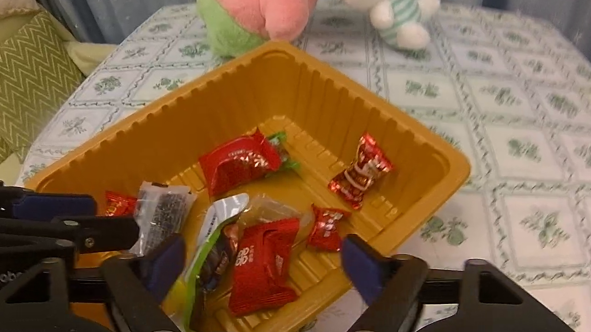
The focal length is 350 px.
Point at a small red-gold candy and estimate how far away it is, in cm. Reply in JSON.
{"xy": [324, 237], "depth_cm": 23.3}
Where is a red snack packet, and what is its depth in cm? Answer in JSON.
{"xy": [370, 164], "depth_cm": 24.5}
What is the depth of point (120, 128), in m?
0.266
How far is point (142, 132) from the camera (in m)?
0.274
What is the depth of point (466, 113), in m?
0.312
